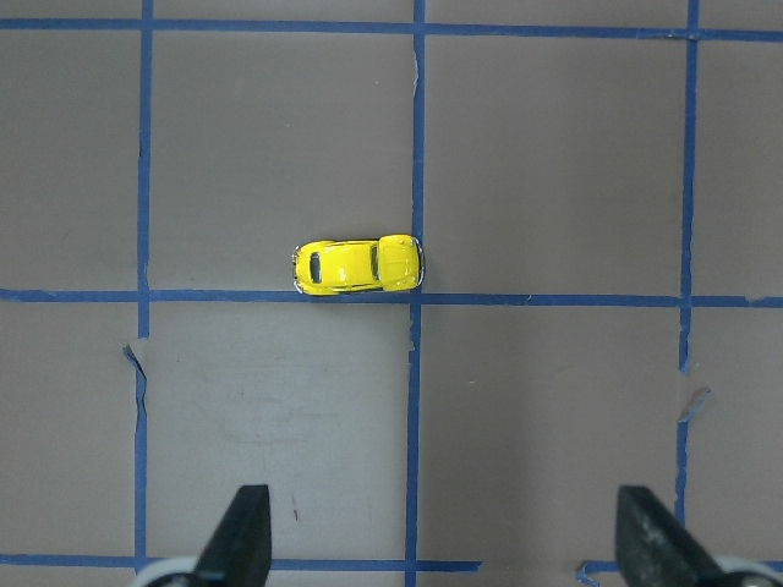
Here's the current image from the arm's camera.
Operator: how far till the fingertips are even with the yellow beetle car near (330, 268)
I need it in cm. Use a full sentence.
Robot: Counting only the direction the gripper points, the yellow beetle car near (330, 268) is ahead of the jaw tips by 31.1 centimetres.
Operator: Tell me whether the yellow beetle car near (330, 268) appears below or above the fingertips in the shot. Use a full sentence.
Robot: The yellow beetle car near (330, 268) appears above the fingertips in the shot.
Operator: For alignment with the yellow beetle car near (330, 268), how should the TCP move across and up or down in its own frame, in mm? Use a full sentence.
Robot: To line the gripper up with the yellow beetle car near (330, 268) in its own frame, it should move 65 millimetres left and 47 millimetres up.
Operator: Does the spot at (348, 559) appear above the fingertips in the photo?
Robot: No.
